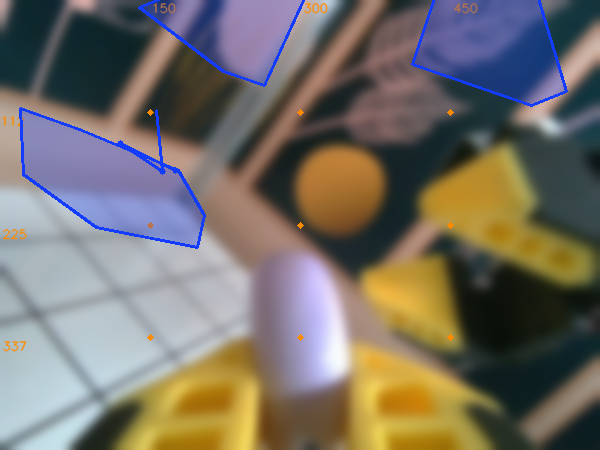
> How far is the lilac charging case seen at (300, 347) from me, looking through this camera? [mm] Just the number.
70
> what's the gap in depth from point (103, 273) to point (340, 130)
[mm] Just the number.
273
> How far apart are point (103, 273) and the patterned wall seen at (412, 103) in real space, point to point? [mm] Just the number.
576
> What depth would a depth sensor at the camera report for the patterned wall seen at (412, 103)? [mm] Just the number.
676
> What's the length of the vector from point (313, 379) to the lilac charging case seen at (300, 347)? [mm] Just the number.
6
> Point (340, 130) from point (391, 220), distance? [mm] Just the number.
201
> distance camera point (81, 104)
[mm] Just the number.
500
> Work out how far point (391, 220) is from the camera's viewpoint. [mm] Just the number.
696
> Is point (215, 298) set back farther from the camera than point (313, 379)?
yes
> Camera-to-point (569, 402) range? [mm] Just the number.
600
